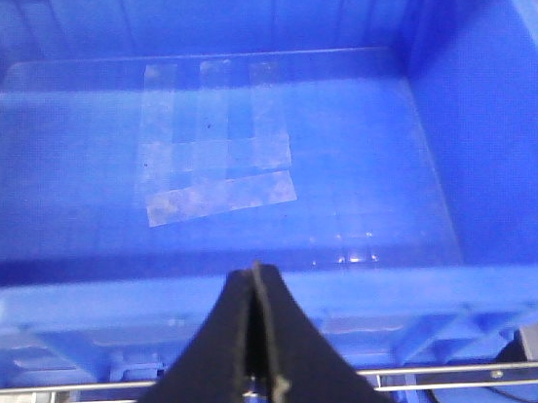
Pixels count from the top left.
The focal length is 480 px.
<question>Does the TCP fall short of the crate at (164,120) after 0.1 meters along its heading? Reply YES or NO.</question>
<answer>YES.</answer>
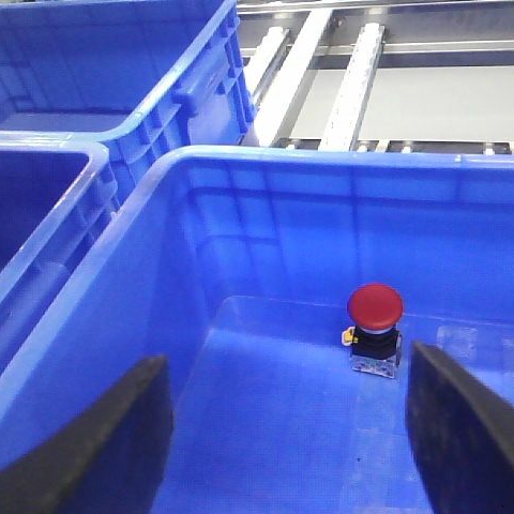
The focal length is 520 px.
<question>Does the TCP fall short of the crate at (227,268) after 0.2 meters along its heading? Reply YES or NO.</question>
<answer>YES.</answer>
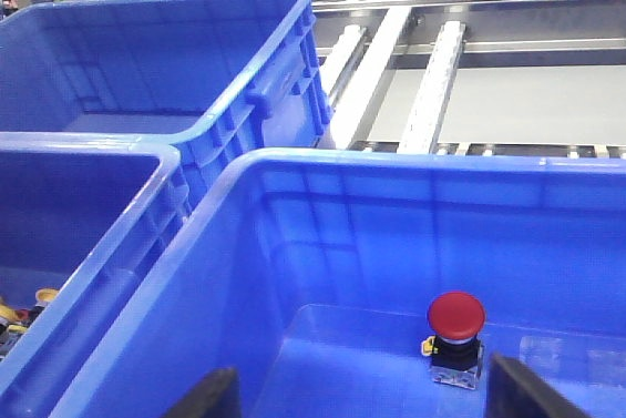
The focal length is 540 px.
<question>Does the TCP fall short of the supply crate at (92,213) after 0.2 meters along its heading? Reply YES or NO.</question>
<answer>YES.</answer>
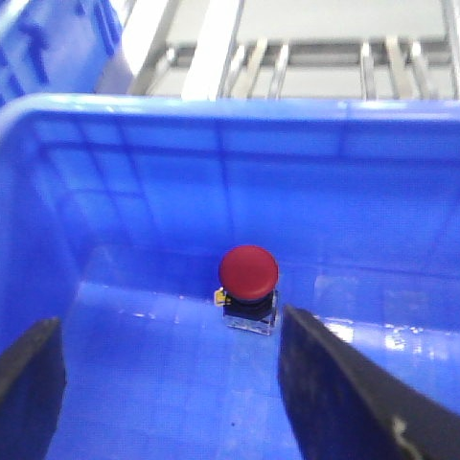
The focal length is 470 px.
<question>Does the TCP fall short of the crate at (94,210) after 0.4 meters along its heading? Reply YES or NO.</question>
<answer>NO.</answer>
